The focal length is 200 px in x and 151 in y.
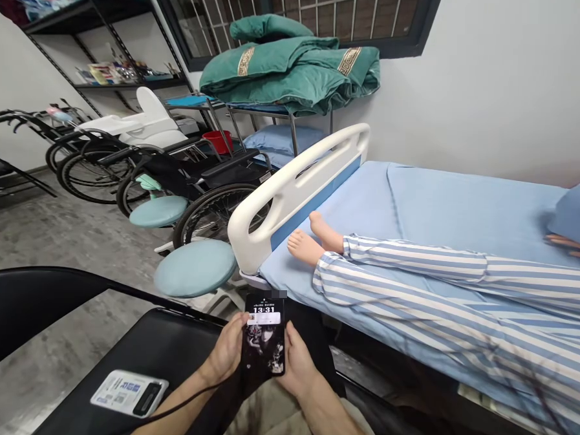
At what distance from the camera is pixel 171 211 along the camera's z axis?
3.323 ft

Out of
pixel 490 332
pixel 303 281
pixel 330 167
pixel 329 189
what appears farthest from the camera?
pixel 329 189

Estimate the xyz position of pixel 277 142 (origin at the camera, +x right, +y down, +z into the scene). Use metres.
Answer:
(-0.083, -0.679, 1.376)

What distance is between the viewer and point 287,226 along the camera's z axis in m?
0.606

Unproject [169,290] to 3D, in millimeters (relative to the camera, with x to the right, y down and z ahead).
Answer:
(-383, 305, 659)

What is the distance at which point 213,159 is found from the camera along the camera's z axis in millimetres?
1402

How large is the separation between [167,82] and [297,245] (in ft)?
7.624

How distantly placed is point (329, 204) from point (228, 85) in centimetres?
107.2

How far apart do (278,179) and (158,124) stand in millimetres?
1139

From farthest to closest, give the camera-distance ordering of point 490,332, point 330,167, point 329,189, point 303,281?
point 329,189 > point 330,167 > point 303,281 > point 490,332

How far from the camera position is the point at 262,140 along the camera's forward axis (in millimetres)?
1450

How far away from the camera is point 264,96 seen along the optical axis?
3.289 feet

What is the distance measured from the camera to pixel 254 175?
129.7 centimetres

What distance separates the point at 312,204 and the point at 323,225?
183 millimetres

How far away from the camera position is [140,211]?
1050mm

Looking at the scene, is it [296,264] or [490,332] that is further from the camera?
[296,264]

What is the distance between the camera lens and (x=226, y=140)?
5.336 feet

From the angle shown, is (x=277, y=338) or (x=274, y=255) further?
(x=274, y=255)

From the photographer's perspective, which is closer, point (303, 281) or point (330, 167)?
point (303, 281)

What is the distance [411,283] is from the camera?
1.663 feet

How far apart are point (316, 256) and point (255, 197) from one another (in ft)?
0.760

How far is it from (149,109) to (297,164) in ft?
4.229

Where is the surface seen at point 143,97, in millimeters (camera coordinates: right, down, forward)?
(-845, -918, 1187)
